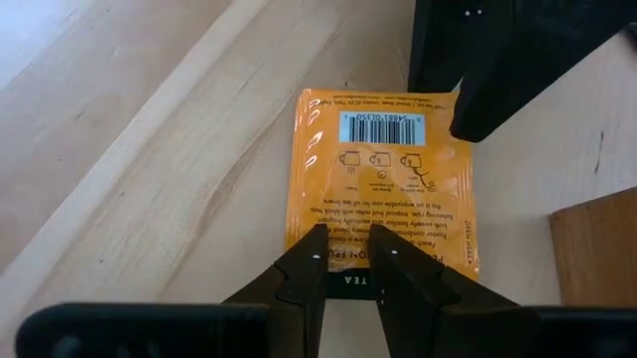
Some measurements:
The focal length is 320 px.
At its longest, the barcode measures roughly 2.7 cm.
